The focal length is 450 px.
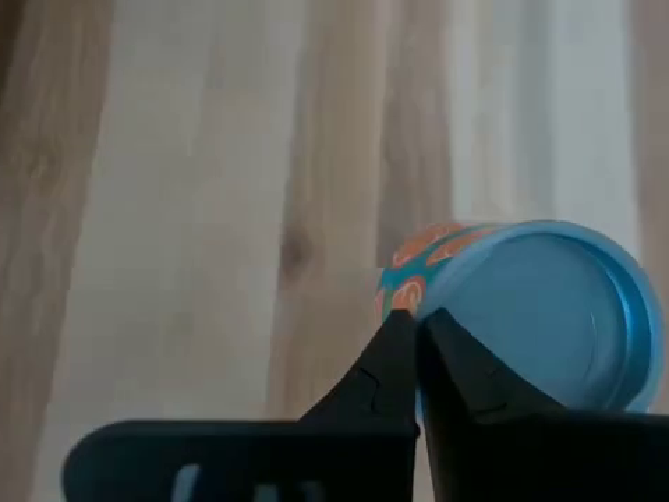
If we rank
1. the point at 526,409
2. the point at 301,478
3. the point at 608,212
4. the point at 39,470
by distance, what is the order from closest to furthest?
1. the point at 301,478
2. the point at 526,409
3. the point at 39,470
4. the point at 608,212

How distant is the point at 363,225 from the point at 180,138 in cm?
9.4

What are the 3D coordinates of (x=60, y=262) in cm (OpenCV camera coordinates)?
(-11.8, 0.5, 20.1)

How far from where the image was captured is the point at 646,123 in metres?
0.225

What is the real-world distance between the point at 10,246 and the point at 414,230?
177mm

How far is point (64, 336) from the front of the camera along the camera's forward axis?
19.5 cm

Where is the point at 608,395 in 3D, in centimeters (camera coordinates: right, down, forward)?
(7.4, 3.9, 11.6)

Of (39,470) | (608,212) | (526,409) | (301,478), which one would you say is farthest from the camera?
(608,212)

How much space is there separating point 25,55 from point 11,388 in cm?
15.0

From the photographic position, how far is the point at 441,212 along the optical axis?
0.212m

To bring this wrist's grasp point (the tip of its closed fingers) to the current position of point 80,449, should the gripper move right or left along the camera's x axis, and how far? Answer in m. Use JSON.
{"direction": "left", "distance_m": 0.038}

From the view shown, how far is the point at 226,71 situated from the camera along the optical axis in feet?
0.726

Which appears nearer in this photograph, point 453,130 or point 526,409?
point 526,409

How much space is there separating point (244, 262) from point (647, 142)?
0.695ft

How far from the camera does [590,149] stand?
0.221 metres

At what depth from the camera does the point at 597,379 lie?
0.117 meters

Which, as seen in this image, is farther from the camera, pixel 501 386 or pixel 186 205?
pixel 186 205

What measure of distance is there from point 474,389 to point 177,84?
20.6cm

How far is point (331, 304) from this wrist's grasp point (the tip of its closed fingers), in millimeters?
96

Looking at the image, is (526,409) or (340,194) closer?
(526,409)

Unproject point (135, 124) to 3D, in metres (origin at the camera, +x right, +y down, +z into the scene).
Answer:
(-0.091, -0.058, 0.215)

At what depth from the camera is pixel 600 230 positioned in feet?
0.698

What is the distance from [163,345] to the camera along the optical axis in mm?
196

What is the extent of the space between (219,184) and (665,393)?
0.228m

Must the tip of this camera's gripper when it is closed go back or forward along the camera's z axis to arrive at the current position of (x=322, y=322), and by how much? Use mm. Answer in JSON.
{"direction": "forward", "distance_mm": 92}

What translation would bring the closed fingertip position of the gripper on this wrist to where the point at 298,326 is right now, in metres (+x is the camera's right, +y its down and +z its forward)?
(-0.033, 0.014, 0.092)

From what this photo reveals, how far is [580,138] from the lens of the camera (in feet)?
0.728
